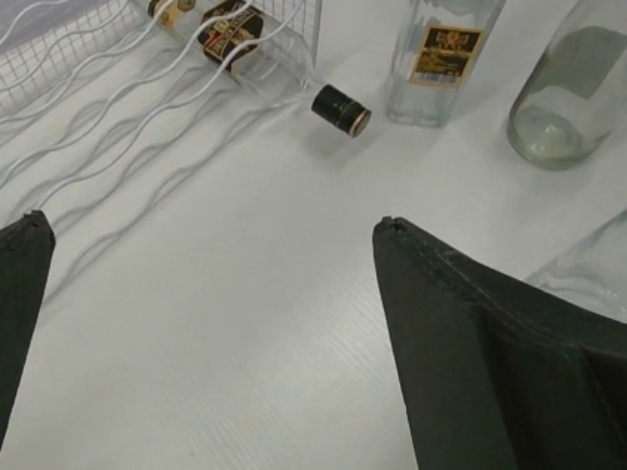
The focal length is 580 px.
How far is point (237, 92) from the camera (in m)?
0.594
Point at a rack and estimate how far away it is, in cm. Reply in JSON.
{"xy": [34, 92], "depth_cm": 59.6}
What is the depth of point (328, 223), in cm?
51.4
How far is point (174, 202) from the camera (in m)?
0.528
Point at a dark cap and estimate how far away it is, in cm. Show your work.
Position in the image: (341, 110)
Opposite edges: (318, 96), (365, 126)
Size in the image = √((365 − 318)² + (126 − 96)²) = 56 px
Physical size ≈ 5.0 cm
Distance = focal length × physical size ÷ size in the image = 580 × 5.0 ÷ 56 = 51.8 cm
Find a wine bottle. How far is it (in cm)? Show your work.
Position in the image: (274, 65)
Opposite edges: (234, 78), (274, 19)
Size in the image = √((274 − 234)² + (78 − 19)²) = 71 px
Physical size ≈ 6.5 cm
Distance = focal length × physical size ÷ size in the image = 580 × 6.5 ÷ 71 = 53.1 cm
